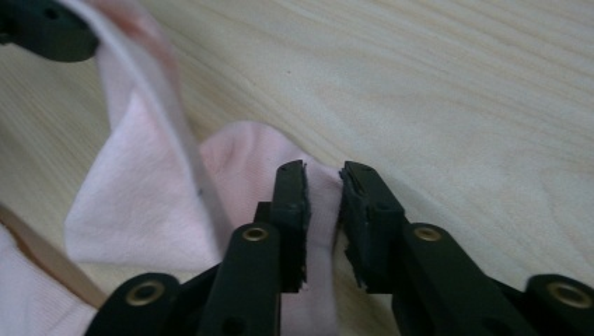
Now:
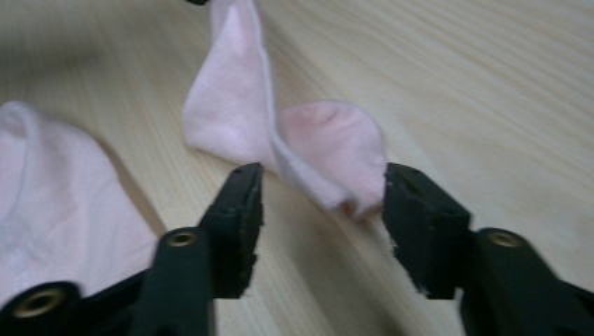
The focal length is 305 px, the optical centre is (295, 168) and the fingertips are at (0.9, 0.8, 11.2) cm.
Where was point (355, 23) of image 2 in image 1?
out of view
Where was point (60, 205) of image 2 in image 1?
out of view
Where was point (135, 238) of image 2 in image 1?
[51, 309]
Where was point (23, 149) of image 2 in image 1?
out of view
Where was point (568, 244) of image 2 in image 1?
[495, 183]
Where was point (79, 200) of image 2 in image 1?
out of view
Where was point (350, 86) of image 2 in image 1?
[252, 63]
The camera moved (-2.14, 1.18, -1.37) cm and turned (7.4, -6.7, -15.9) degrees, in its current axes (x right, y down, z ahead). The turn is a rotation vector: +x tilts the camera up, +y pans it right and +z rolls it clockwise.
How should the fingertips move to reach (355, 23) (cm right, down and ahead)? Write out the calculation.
In image 1: out of view, so can't triangulate
Estimated depth ≈ 18.6 cm
Right of the camera ≈ 3.6 cm
Down from the camera ≈ -9.0 cm
From the fingertips = (right, down, depth) − fingertips = (3.6, -9.0, 18.6) − (0.9, 0.8, 11.2) = (2.7, -9.8, 7.4) cm
Is that point where the fingertips would close? no
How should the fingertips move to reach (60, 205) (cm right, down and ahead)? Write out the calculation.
In image 1: out of view, so can't triangulate
Estimated depth ≈ 14.8 cm
Right of the camera = (x − centre x) × depth / focal length = (60 − 295) × 14.8 / 305 = -11.4 cm
Down from the camera = (y − centre y) × depth / focal length = (205 − 168) × 14.8 / 305 = 1.8 cm
From the fingertips = (right, down, depth) − fingertips = (-11.4, 1.8, 14.8) − (0.9, 0.8, 11.2) = (-12.3, 1.0, 3.6) cm
Is that point where the fingertips would close? no
